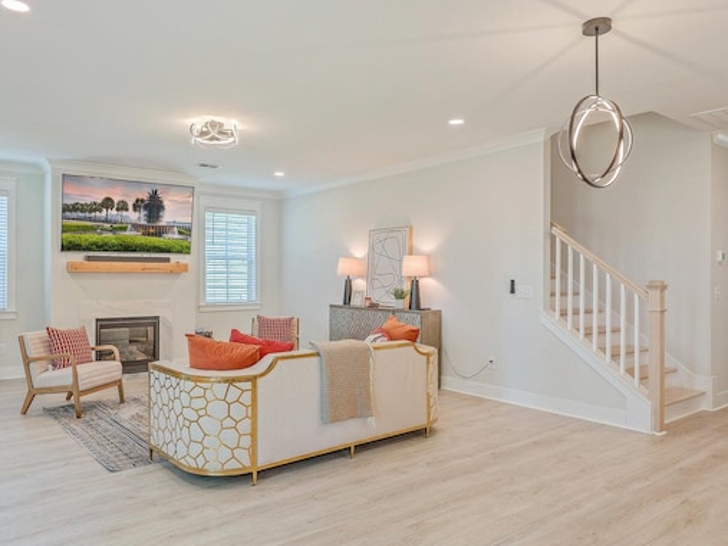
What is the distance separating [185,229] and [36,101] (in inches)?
131

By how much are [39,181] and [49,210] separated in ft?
2.15

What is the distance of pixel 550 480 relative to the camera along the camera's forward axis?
3546 millimetres

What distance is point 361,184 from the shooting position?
7539 millimetres

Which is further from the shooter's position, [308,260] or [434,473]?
[308,260]

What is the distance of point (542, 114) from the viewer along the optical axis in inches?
191

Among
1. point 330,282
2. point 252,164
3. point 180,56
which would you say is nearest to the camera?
point 180,56

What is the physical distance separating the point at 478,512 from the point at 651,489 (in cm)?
118

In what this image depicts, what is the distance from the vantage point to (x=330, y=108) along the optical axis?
4.61 metres

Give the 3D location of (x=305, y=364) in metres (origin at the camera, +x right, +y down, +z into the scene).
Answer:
(-0.39, 0.60, 3.61)

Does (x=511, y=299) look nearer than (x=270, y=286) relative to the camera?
Yes

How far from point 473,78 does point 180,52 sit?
6.56ft

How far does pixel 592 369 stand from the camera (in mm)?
5042

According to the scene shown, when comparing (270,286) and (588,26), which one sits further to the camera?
(270,286)

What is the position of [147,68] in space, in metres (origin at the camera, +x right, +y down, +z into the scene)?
(-1.47, -1.38, 3.63)

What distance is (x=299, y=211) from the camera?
8.70 metres

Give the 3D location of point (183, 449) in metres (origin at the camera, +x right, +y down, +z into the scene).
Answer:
(-1.16, 1.13, 3.43)

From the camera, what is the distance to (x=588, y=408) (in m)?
5.06

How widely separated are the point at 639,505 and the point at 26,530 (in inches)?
131

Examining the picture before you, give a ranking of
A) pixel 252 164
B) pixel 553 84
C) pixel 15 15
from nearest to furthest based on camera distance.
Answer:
pixel 15 15
pixel 553 84
pixel 252 164

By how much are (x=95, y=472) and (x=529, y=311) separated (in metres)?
4.07

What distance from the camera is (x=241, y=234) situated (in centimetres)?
869

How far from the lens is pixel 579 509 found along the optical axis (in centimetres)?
313
